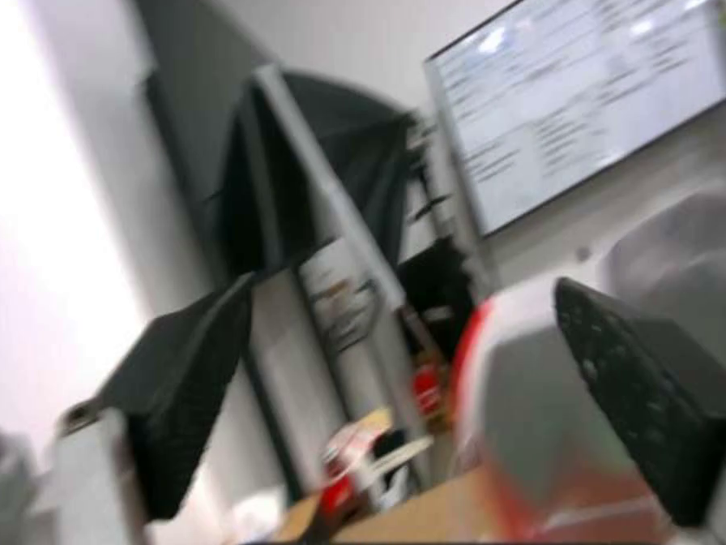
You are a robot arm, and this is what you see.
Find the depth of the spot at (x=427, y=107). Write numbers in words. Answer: Two thousand five hundred thirty millimetres.
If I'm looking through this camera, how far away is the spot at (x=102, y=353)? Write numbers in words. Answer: Seven hundred seventy millimetres.
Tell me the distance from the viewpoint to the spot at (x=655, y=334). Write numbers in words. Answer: Ninety millimetres.
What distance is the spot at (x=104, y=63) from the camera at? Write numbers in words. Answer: Eight hundred sixty millimetres.
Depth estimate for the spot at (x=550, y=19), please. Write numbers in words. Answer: Two thousand two hundred twenty-four millimetres.
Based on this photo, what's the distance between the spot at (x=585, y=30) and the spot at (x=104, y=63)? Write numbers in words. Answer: Two thousand three hundred ninety-six millimetres.
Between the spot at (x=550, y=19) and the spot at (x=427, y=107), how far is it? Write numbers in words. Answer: Seven hundred eighty-five millimetres.
